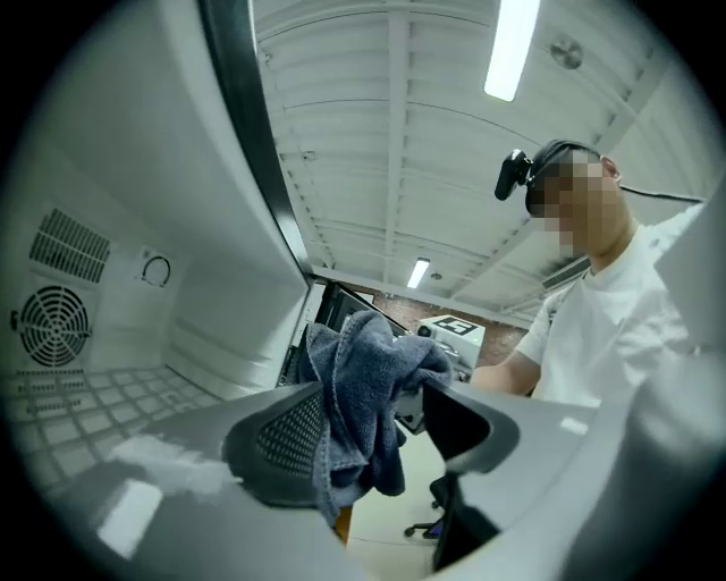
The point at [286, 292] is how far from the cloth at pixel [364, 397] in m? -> Just about 0.19 metres.
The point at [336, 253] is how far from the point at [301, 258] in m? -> Just about 3.94 metres.
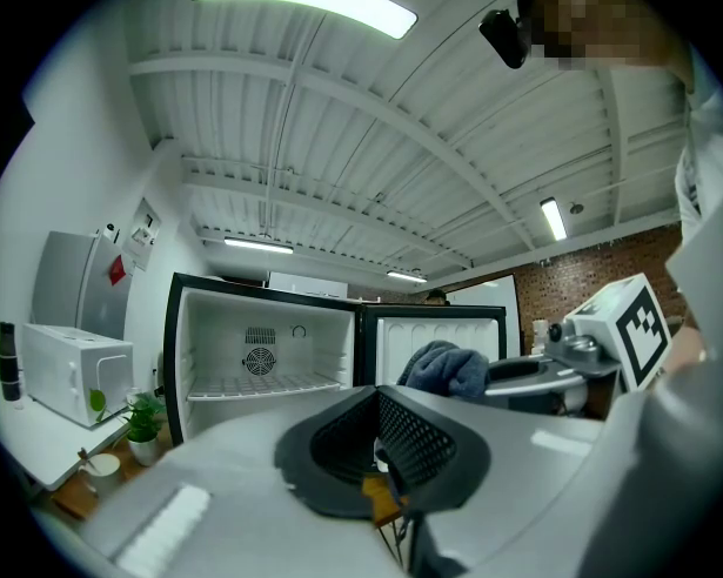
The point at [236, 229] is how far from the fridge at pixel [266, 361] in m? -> Just about 3.63 metres.
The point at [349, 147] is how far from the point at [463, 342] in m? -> Just about 2.00 metres.
